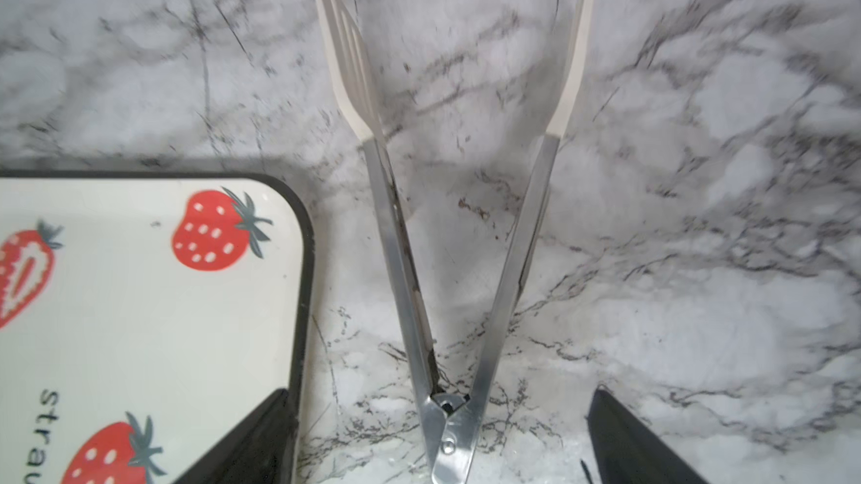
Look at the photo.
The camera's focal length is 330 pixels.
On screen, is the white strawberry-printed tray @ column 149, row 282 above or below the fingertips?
above
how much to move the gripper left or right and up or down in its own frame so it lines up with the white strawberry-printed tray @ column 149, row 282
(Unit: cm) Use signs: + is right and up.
(-17.6, -3.2)
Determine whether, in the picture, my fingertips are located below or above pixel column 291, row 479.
above
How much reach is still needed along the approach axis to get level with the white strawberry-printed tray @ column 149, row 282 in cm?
10.3
